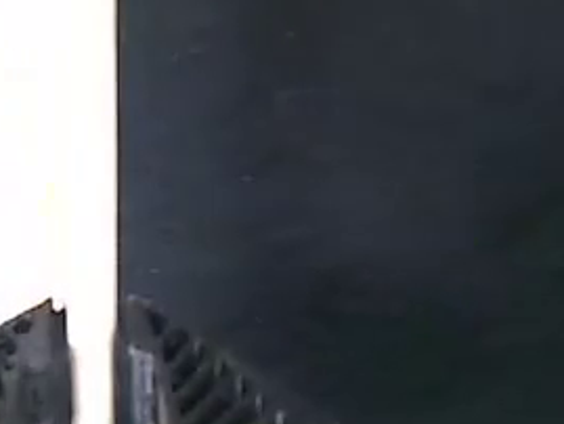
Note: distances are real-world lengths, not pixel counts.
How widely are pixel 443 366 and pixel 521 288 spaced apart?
0.071 feet

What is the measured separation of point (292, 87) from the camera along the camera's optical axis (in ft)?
0.546

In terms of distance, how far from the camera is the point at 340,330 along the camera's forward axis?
18.8 centimetres

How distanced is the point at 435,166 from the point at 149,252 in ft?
0.178

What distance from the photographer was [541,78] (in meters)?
0.176

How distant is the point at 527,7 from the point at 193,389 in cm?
9.5

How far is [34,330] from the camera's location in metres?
0.124

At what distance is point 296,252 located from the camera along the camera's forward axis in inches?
7.07

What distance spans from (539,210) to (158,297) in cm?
7.3

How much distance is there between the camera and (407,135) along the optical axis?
175mm

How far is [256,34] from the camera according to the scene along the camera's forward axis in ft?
0.530

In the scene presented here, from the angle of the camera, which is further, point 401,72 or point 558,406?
point 558,406

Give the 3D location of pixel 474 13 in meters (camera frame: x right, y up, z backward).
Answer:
(0.033, 0.034, -0.168)

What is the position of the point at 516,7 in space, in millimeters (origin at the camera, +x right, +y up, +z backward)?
(40, 35, -170)

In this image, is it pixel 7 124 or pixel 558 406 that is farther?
pixel 558 406

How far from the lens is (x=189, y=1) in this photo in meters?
0.157

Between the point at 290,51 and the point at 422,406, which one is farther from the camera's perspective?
the point at 422,406

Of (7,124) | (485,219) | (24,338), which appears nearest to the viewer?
(24,338)

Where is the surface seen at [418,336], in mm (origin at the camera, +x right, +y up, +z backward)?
(26, -24, -192)

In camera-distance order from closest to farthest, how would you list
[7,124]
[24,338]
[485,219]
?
[24,338], [7,124], [485,219]

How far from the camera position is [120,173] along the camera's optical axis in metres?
0.166
